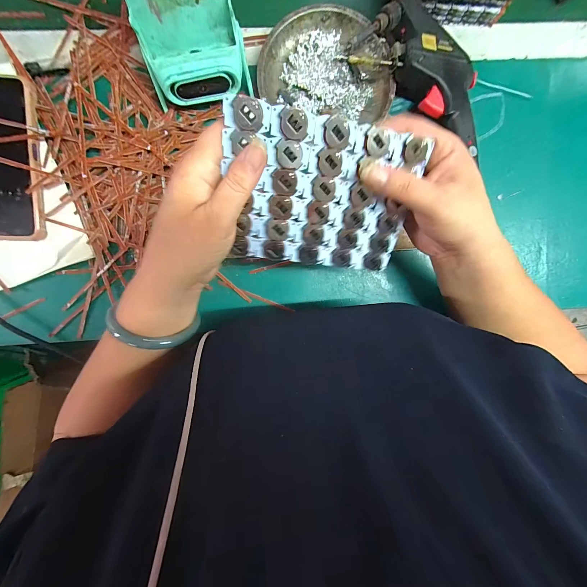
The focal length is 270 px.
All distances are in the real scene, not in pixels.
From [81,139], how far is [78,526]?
1.097 feet

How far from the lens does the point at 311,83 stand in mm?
293

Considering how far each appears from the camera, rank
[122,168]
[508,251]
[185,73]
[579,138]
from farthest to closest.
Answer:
1. [579,138]
2. [122,168]
3. [185,73]
4. [508,251]

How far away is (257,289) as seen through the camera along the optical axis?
31.6cm

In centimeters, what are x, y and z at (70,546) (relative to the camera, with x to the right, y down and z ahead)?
(-10.3, 11.7, 12.3)

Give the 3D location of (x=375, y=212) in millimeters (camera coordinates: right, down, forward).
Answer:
(67, -65, 216)

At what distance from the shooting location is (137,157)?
0.929ft

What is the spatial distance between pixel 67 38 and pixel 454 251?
44.8 cm

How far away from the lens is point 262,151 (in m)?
0.167

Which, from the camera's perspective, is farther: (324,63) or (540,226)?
(540,226)

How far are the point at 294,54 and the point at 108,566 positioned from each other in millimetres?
428

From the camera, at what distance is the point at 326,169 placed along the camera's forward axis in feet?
0.624

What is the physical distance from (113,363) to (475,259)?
31.4 cm

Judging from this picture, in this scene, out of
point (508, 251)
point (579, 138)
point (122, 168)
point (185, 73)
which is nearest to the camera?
point (508, 251)

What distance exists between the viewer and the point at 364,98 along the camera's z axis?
0.304 m

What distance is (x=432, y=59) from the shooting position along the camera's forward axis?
10.55 inches

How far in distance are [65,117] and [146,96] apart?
0.087 meters

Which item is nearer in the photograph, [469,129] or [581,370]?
[581,370]

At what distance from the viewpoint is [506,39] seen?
0.310m

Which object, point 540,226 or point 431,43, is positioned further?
point 540,226

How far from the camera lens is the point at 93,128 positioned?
28.0 centimetres

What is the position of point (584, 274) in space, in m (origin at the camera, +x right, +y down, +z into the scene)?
(0.370, -0.024, 0.340)

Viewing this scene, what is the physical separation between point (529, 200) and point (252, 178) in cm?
34.7
